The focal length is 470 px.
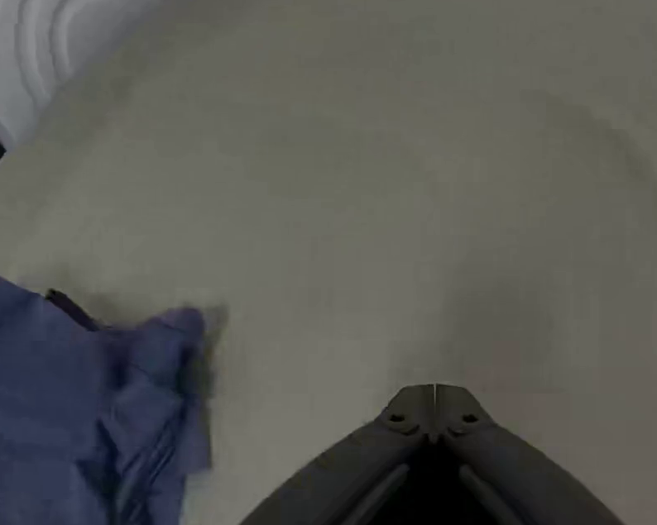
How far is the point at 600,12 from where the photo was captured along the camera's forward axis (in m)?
0.34

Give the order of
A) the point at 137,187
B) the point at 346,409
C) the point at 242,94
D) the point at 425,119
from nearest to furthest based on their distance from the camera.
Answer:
the point at 346,409 < the point at 425,119 < the point at 137,187 < the point at 242,94

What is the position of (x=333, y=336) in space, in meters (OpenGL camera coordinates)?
(0.002, -0.038, -0.240)

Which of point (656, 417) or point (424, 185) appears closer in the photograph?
point (656, 417)

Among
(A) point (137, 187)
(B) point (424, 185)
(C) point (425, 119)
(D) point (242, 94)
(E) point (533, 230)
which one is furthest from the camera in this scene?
(D) point (242, 94)

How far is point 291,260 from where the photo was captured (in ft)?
0.92

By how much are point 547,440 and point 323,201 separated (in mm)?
195

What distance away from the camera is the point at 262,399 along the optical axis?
233 millimetres

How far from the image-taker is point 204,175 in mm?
369

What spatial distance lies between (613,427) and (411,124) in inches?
9.44

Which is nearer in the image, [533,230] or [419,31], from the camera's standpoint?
[533,230]

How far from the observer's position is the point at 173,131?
43.9 cm

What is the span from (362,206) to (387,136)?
6.7 centimetres

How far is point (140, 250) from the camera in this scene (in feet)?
1.10

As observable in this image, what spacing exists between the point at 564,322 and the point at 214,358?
182 mm

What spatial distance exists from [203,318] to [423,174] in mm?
161

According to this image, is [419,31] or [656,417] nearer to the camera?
[656,417]

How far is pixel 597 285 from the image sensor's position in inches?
7.94

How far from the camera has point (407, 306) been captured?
0.23 meters

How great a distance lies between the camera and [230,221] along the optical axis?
1.055 ft

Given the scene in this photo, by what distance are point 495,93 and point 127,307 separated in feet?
0.99

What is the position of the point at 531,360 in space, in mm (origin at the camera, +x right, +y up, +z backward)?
(88, -46, -194)

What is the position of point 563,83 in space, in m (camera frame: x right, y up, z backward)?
(0.170, 0.130, -0.296)
